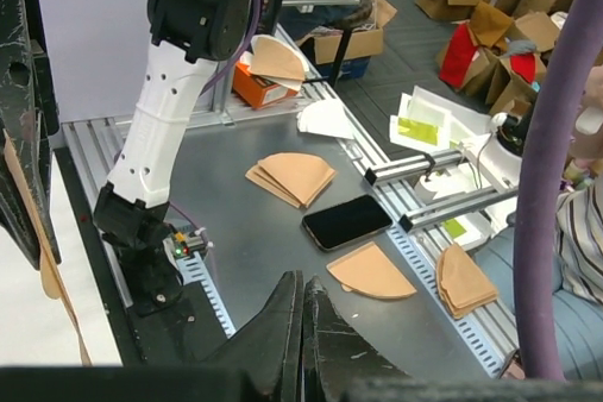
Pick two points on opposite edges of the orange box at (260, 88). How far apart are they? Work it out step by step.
Real size ≈ 6.2 cm
Opposite edges: (252, 105), (266, 79)
Apparent size = sqrt((266 - 252)^2 + (105 - 79)^2) = 30 px
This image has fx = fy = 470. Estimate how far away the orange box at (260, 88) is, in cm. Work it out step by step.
Distance from the camera = focal length * real size / apparent size = 470 * 6.2 / 30 = 97.1 cm
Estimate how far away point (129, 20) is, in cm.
74.6
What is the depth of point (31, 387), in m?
0.033
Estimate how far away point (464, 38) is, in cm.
272.1
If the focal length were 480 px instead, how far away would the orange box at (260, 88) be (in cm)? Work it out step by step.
Distance from the camera = focal length * real size / apparent size = 480 * 6.2 / 30 = 99.2 cm
